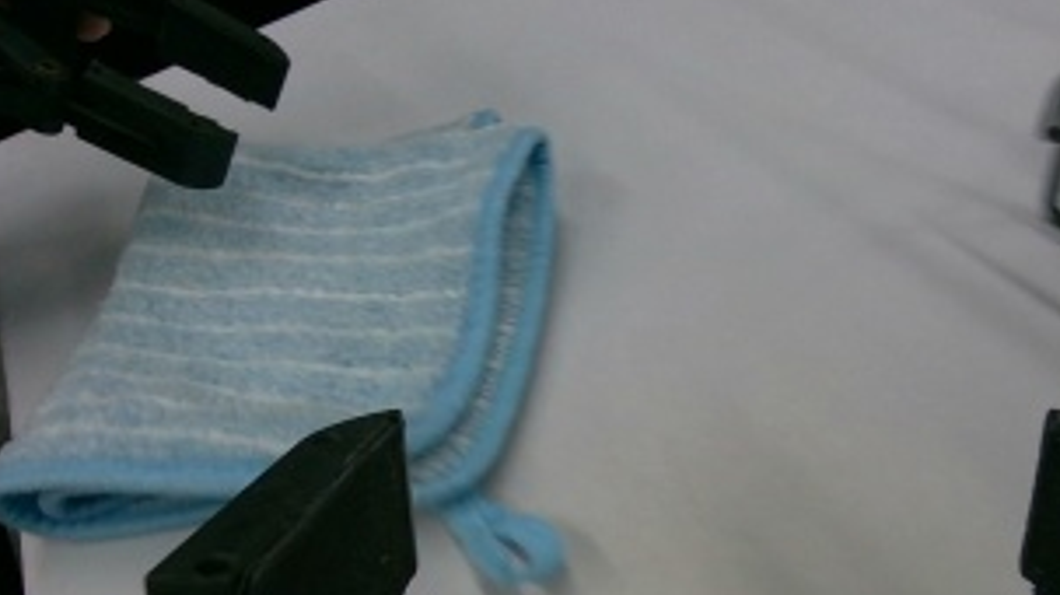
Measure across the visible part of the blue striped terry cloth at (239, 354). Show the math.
Real size: about 14.4 cm
Opposite edges: (74, 359), (532, 347)
Apparent size = sqrt((532 - 74)^2 + (359 - 347)^2) = 458 px
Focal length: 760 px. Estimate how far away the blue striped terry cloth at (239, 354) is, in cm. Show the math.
Depth = focal length * real size / apparent size = 760 * 14.4 / 458 = 23.9 cm
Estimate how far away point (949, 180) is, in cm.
25.1
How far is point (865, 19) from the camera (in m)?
0.320
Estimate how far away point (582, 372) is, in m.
0.230
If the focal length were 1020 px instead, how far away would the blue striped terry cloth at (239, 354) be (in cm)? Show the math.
Depth = focal length * real size / apparent size = 1020 * 14.4 / 458 = 32.1 cm
